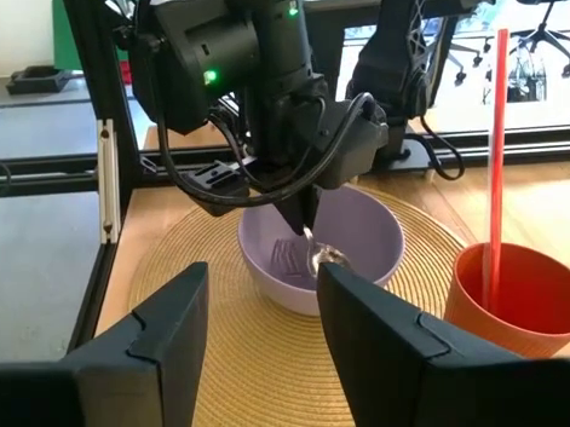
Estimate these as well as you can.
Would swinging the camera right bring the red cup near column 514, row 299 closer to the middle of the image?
yes
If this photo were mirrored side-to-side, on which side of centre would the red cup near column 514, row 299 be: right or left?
left
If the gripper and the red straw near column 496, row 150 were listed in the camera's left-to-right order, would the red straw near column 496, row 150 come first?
no
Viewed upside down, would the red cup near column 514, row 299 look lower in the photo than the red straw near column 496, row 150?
no
